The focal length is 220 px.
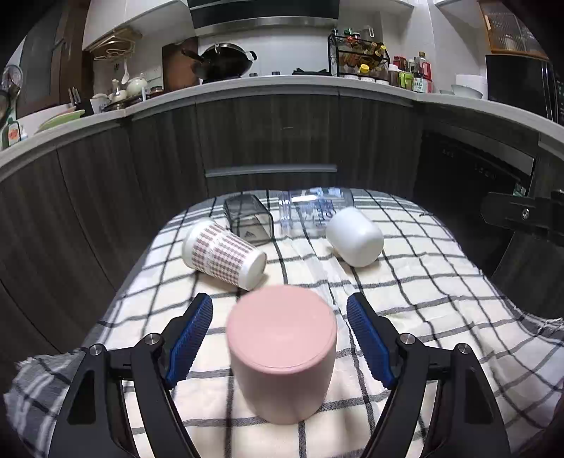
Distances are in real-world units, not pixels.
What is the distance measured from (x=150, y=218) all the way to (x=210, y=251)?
40.31 inches

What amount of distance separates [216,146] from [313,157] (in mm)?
422

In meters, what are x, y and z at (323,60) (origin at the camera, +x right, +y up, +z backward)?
(0.285, 1.145, -1.021)

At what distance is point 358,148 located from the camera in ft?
2.759

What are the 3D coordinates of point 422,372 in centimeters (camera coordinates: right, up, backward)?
(4.9, -4.6, -5.2)

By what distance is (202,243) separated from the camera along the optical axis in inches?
9.78

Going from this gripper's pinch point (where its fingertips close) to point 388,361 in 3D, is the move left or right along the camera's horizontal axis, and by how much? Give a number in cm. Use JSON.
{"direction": "right", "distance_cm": 4.1}

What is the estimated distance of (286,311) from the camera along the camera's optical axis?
10.9 centimetres

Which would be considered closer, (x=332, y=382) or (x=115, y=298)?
(x=332, y=382)

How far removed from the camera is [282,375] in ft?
0.268

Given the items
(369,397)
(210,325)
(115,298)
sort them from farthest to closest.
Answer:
(115,298), (210,325), (369,397)

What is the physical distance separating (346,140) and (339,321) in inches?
32.52

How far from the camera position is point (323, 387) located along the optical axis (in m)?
0.107

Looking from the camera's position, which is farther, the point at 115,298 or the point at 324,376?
the point at 115,298

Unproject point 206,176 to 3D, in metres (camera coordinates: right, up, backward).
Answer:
(-0.333, 0.285, -0.921)

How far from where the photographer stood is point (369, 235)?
26.2cm

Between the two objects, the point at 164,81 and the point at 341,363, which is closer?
the point at 341,363

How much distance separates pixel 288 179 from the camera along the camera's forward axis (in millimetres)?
935

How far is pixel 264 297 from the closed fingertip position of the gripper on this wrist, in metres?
0.015

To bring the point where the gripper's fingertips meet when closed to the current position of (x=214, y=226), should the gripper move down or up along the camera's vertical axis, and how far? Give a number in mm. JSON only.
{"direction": "up", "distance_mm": 51}

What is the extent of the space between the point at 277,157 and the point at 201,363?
84.8 centimetres

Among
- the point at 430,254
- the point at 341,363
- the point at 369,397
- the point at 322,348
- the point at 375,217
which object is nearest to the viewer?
the point at 322,348

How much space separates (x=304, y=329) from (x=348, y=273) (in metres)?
0.199

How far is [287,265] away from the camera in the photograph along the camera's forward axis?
30.1 centimetres

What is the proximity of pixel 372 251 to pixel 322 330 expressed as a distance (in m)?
0.201

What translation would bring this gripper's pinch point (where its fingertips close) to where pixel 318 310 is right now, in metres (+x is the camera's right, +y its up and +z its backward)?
(0.021, -0.003, 0.022)

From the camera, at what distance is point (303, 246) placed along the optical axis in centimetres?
33.4
